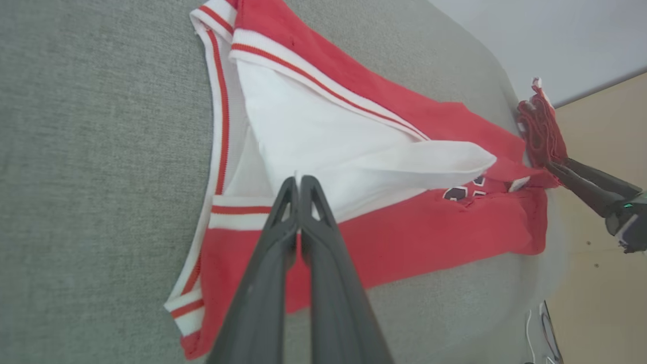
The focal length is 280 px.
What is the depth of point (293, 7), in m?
0.210
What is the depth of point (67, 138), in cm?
11.5
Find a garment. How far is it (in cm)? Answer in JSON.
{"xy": [408, 210], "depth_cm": 21.3}
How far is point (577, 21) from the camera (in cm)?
70.2
